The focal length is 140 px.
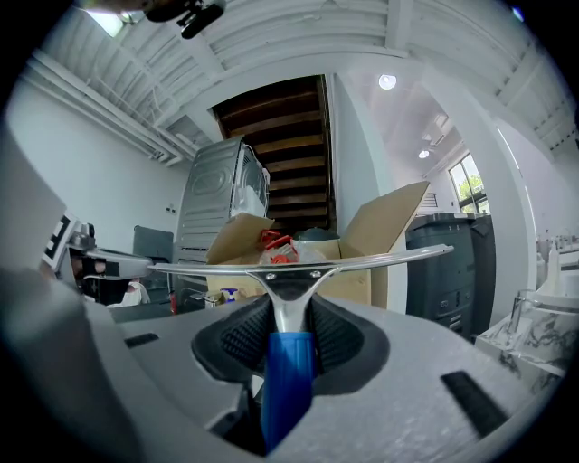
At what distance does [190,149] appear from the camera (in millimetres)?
1645

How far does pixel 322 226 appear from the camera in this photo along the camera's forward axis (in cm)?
233.8

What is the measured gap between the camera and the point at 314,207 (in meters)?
2.216

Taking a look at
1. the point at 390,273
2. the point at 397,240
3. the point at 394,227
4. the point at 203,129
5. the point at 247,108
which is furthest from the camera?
the point at 203,129

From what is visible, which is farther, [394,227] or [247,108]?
[247,108]

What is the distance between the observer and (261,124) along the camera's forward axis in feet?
4.525

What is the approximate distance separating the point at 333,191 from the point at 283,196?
891 mm

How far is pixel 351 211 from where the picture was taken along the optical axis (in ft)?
3.784

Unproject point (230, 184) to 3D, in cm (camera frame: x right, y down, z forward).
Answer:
(-38.1, -27.3, 80.2)

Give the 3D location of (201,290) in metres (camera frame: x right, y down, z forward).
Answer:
(-0.545, 0.386, 0.704)

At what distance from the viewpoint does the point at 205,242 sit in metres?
0.764

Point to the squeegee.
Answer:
(287,272)

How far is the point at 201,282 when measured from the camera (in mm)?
714

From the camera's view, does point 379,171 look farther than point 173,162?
No

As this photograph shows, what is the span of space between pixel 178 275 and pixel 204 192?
0.614m

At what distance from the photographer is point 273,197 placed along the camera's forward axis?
2.185 meters

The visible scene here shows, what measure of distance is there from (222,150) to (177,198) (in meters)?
1.925

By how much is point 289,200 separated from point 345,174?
3.307 feet
